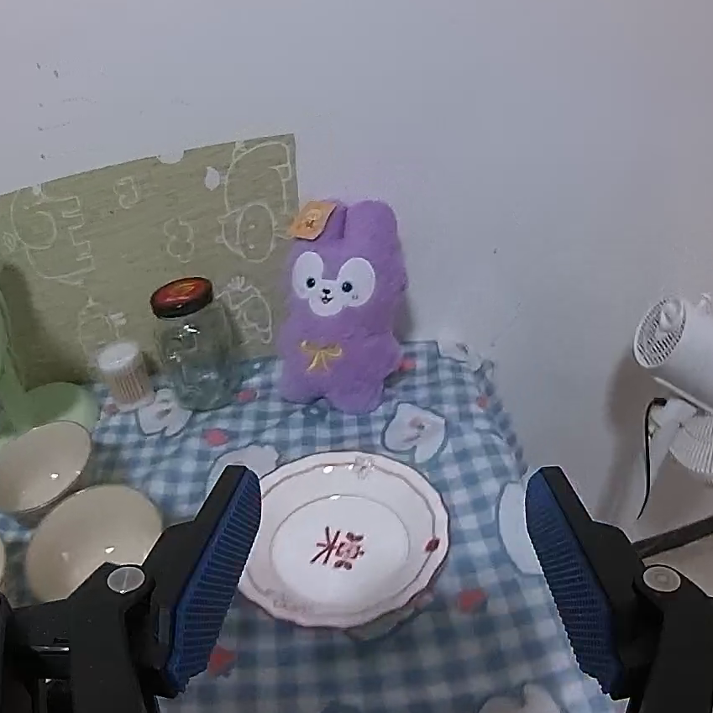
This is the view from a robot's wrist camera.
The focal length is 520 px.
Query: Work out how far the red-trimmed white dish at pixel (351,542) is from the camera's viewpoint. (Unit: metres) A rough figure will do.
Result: Close to 0.40 m.
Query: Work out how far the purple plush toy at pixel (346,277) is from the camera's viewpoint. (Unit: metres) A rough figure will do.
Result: Close to 0.52 m.
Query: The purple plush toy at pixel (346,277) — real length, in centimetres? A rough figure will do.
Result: It measures roughly 22 cm.
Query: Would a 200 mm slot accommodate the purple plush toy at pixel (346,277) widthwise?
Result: yep
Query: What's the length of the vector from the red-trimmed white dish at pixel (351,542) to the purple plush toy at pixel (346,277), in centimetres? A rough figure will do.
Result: 26 cm
